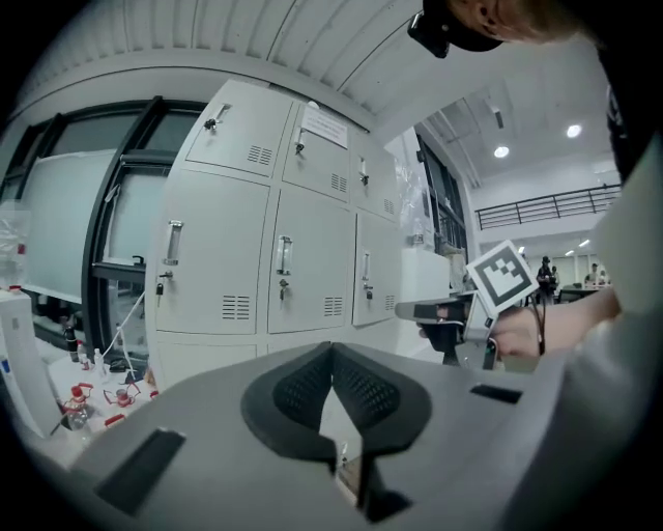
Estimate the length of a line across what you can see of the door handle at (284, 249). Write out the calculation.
Actual size ≈ 10.9 cm
Edge pixels: (283, 274), (285, 235)
Apparent size = √((285 − 283)² + (274 − 235)²) = 39 px
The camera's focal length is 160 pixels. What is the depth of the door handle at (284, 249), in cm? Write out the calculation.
Depth = focal length × actual size ÷ apparent size = 160 × 10.9 ÷ 39 = 44.7 cm
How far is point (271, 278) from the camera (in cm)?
41.0
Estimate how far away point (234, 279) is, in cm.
36.1
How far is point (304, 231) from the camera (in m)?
0.467
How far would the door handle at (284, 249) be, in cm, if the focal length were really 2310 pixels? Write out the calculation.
Depth = focal length × actual size ÷ apparent size = 2310 × 10.9 ÷ 39 = 645.6 cm
